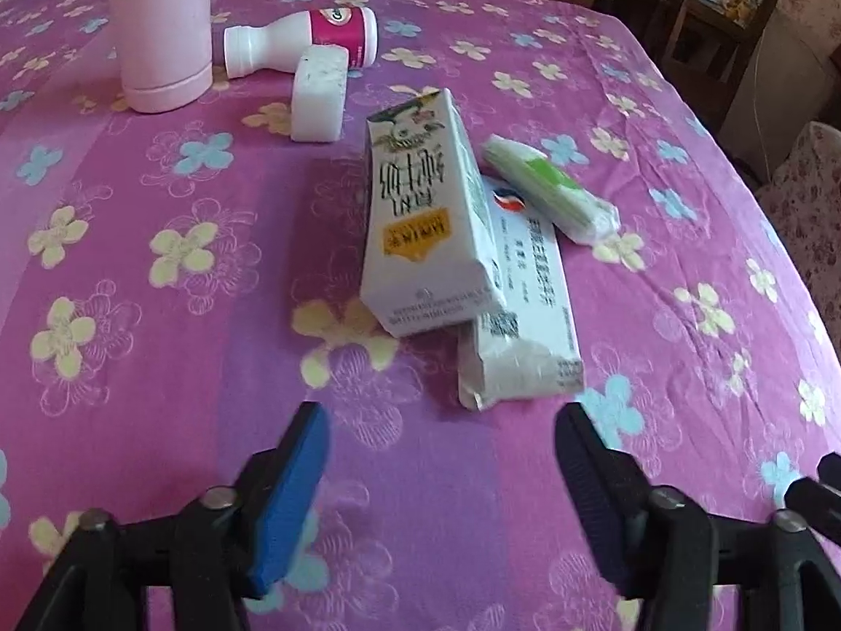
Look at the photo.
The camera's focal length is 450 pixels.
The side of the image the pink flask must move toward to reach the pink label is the right.
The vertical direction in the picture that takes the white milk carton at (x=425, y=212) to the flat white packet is down.
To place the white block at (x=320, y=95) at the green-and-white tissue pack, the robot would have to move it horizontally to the right in the image.
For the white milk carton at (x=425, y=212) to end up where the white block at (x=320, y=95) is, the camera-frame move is 60 mm left, 78 mm up and 54 mm forward.
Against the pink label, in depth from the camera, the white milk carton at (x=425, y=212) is closer.
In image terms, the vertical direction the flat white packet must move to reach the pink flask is up.
